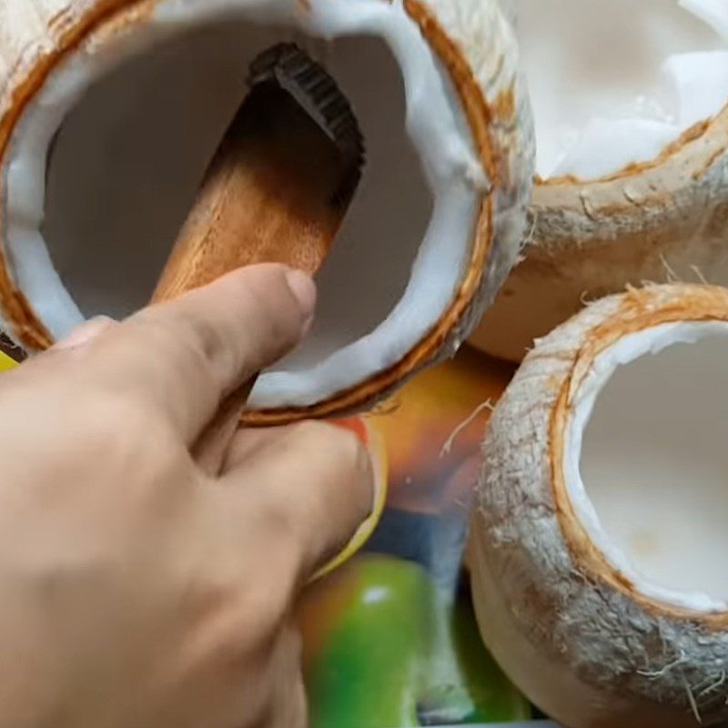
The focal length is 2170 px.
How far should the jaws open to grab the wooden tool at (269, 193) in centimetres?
Approx. 3.3 cm

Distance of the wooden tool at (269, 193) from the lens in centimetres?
Approx. 49.6 cm

